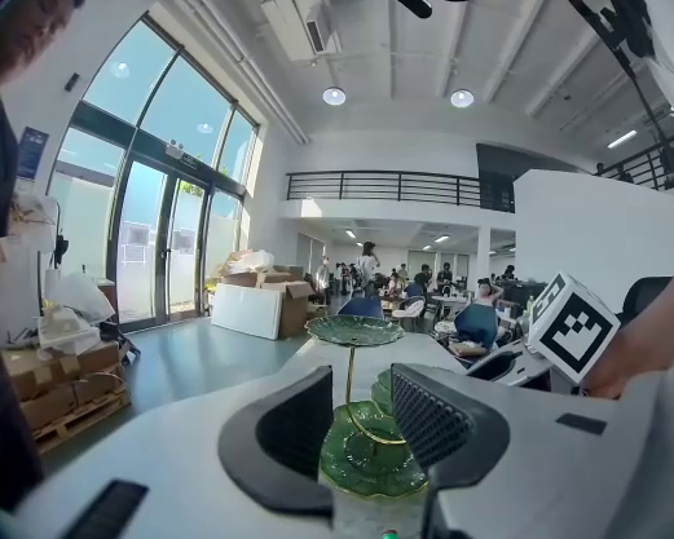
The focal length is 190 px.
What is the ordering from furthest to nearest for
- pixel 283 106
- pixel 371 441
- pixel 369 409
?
pixel 283 106, pixel 369 409, pixel 371 441

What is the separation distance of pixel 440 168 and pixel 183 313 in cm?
596.3

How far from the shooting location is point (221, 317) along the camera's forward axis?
279.6 cm

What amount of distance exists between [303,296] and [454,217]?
361.0 centimetres

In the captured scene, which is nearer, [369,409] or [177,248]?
[369,409]

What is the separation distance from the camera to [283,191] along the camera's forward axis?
479.1cm

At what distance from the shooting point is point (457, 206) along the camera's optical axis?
12.478ft

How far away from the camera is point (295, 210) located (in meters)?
4.668

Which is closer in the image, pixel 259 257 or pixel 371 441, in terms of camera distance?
pixel 371 441

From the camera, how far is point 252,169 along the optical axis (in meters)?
3.794

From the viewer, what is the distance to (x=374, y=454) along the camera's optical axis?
262mm

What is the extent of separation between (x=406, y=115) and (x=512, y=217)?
361.7 cm

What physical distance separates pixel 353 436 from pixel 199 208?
3753 mm

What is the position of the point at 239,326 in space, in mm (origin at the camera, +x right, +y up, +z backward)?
(-1436, -824, -2698)

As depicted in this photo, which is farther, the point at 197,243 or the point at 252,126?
the point at 252,126

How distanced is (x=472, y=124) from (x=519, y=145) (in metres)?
1.388

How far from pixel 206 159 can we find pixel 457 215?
199.40 inches

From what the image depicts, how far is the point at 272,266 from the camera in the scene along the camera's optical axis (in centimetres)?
338.3

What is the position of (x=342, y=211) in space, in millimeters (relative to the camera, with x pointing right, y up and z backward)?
(107, 1348, -4419)

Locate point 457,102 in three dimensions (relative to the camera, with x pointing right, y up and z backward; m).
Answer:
(2.372, 3.510, -2.863)

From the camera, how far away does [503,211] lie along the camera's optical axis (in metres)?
3.687

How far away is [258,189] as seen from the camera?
153.29 inches

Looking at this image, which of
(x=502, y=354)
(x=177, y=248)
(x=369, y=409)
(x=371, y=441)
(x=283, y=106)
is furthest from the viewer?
(x=283, y=106)
